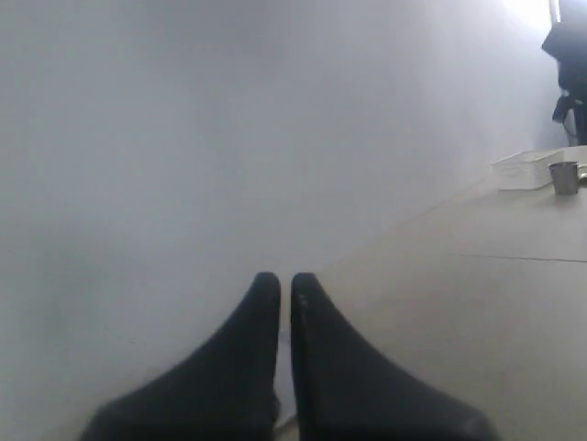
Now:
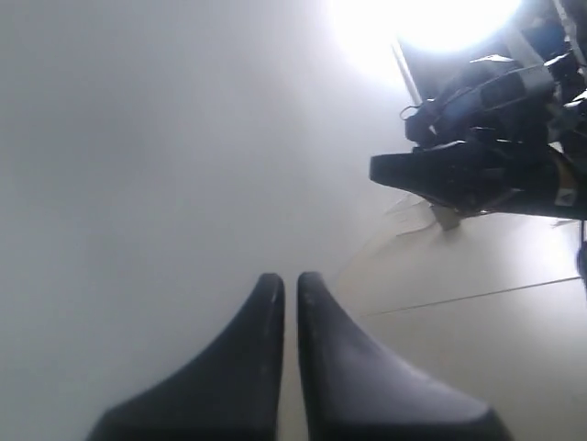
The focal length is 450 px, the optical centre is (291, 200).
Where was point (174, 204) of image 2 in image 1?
[283, 99]
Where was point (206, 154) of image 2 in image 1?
[324, 56]
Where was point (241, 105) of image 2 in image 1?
[370, 10]
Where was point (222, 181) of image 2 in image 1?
[333, 88]
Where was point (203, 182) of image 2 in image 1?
[315, 84]
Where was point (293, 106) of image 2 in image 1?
[424, 24]
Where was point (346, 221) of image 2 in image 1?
[448, 162]
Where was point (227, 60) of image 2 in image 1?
out of view
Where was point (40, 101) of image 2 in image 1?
out of view
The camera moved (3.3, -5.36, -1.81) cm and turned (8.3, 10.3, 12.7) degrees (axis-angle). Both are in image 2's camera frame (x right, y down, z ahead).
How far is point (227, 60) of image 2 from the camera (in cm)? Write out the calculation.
Match in image 1: out of view, so can't triangulate
Depth by eye: about 118.8 cm
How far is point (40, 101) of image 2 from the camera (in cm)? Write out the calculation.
Match in image 1: out of view, so can't triangulate
Depth by eye: about 78.3 cm
